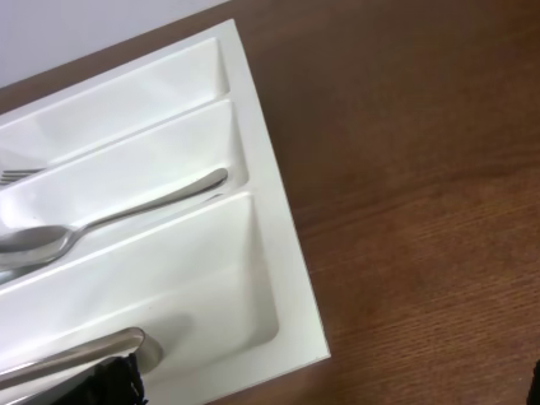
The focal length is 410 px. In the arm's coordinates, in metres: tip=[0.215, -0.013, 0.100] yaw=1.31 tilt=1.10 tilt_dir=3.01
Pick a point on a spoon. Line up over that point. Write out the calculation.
Spoon: pixel (33, 246)
Where the gripper would land: below the image
Gap right in the image ~ -0.254 m
Gap up in the image ~ 0.146 m
Image right, in the arm's axes = (cos(yaw), sin(yaw)) = (cos(1.31), sin(1.31)) = (0.258, 0.966)
Image up, in the arm's axes = (-sin(yaw), cos(yaw)) = (-0.966, 0.258)
Move = gap right * image right + gap up * image up = -0.254 * (0.258, 0.966) + 0.146 * (-0.966, 0.258) = (-0.207, -0.208) m
Goal = tip + move = (0.215, -0.013) + (-0.207, -0.208) = (0.008, -0.221) m
Length of the move = sqrt((-0.207)**2 + (-0.208)**2) = 0.293 m
Lined up to begin with (within 0.02 m)? 0.293 >= 0.02, so no
